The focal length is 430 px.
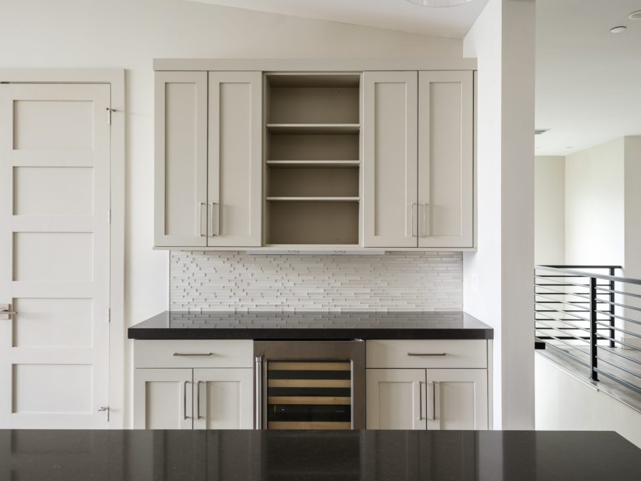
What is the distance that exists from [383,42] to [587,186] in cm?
517

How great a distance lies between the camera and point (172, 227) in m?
2.54

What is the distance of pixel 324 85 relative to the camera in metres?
2.81

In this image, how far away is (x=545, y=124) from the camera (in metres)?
5.25

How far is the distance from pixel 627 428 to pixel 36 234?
13.1 ft

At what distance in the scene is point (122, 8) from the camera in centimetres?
281

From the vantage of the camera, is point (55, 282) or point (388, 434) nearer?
point (388, 434)

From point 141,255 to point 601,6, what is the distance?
3193 mm

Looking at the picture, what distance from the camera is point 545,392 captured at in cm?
390

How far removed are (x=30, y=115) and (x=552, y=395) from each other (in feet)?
14.9

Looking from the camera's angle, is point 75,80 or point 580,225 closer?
point 75,80

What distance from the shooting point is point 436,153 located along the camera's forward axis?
2495 mm

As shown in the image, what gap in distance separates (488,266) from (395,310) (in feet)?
2.43

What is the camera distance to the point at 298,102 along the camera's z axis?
2.87m

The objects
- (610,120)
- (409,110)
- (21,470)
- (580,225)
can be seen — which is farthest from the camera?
(580,225)

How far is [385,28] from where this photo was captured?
9.17ft

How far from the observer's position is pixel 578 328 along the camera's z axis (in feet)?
11.2

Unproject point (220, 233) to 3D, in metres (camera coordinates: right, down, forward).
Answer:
(-0.58, -0.04, 2.52)

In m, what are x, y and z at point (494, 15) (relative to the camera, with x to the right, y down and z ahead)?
(0.90, -1.17, 2.21)

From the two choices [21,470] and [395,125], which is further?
[395,125]

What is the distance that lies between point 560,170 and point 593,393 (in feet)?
16.4

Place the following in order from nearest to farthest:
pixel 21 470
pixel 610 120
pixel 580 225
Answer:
pixel 21 470, pixel 610 120, pixel 580 225

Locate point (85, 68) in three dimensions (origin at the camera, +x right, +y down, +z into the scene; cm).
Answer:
(-151, -111, 279)
